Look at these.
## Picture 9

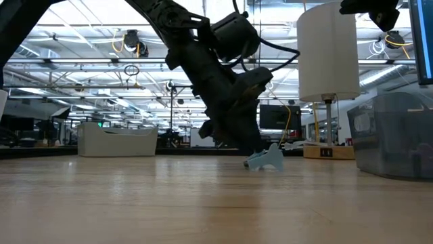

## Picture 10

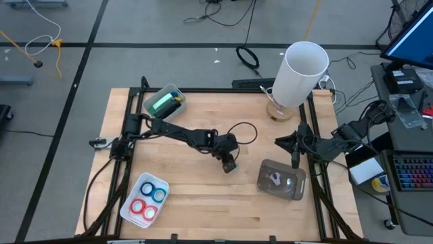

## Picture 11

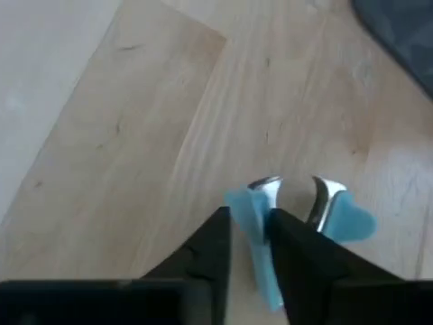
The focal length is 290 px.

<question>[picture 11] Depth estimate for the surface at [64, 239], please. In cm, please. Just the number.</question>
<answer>10.6</answer>
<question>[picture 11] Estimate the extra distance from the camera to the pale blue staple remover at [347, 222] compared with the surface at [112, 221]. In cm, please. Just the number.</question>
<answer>2.1</answer>
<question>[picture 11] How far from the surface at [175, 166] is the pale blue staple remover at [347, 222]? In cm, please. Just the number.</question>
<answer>8.2</answer>
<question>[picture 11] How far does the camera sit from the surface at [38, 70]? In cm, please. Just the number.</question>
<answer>11.3</answer>
